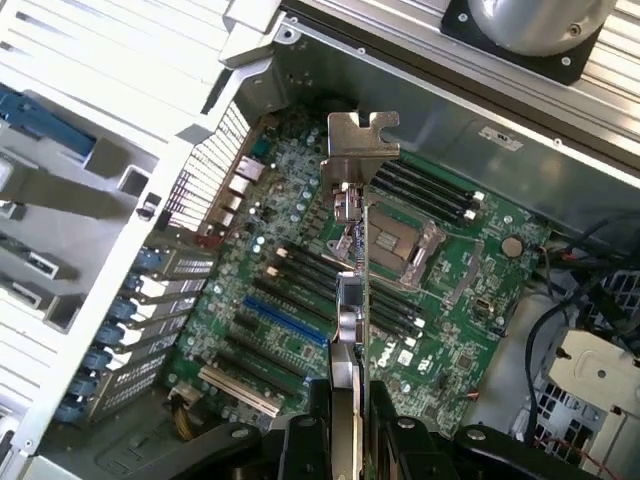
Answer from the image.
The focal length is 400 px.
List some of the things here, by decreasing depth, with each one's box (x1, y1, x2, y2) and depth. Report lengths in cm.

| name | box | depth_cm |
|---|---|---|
| green motherboard | [164, 107, 550, 436] | 38.6 |
| silver metal cylinder | [468, 0, 616, 57] | 38.2 |
| metal computer case | [3, 9, 640, 478] | 28.7 |

